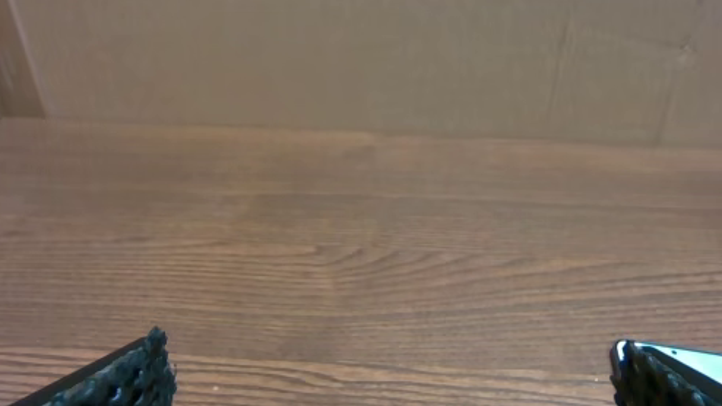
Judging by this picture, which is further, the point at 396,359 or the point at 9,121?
the point at 9,121

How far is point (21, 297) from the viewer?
367mm

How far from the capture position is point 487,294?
1.160 feet

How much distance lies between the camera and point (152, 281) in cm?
37.8

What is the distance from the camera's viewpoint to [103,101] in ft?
2.132

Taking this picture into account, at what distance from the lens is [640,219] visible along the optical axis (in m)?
0.434

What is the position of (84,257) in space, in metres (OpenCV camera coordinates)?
(-0.224, 0.044, 0.404)

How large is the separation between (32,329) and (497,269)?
1.101 feet

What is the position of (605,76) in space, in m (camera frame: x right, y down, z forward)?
(0.302, -0.156, 0.558)

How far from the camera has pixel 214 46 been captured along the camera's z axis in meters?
0.596

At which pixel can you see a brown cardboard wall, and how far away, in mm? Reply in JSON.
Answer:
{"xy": [370, 21], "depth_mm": 559}

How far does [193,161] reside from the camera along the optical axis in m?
0.554

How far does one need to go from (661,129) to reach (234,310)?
1.836 feet

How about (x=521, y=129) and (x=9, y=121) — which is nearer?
(x=521, y=129)

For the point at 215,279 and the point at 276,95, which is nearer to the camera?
the point at 215,279

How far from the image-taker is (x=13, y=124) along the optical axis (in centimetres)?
65.0

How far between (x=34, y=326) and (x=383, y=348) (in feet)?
0.782

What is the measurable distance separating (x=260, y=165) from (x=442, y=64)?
9.79 inches
